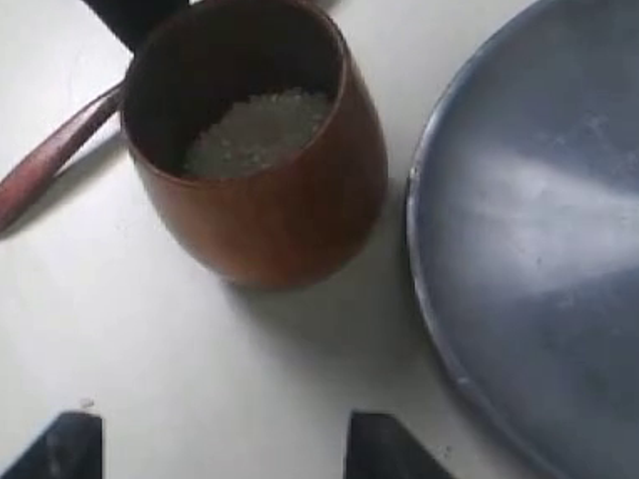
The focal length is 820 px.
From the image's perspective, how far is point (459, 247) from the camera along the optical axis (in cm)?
26.8

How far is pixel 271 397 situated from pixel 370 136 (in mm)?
91

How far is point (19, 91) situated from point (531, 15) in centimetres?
20.6

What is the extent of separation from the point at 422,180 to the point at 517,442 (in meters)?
0.09

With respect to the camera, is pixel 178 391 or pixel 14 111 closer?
pixel 178 391

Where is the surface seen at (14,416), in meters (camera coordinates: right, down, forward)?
(-0.106, 0.061, 0.277)

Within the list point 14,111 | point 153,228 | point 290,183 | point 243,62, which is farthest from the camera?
point 14,111

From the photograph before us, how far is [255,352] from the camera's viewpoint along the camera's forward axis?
272mm

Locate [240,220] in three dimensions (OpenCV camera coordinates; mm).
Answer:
(-21, -5, 216)

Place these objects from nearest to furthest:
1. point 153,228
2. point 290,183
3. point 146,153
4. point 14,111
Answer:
point 290,183 → point 146,153 → point 153,228 → point 14,111

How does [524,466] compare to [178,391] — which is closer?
[524,466]

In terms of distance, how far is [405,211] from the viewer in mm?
270

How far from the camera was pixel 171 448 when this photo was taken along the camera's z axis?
0.26 m

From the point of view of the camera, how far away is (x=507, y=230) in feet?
0.90

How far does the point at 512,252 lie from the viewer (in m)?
0.27

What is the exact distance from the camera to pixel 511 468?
243 millimetres

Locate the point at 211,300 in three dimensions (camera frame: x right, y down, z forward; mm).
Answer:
(-37, 21, 283)

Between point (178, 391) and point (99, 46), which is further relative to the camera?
point (99, 46)

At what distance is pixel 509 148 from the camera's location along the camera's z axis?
0.932 feet

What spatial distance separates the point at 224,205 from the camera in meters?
0.21

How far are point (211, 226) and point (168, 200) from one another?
0.01 meters

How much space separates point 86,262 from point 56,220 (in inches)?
0.96

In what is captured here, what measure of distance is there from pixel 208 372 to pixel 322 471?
5.0cm
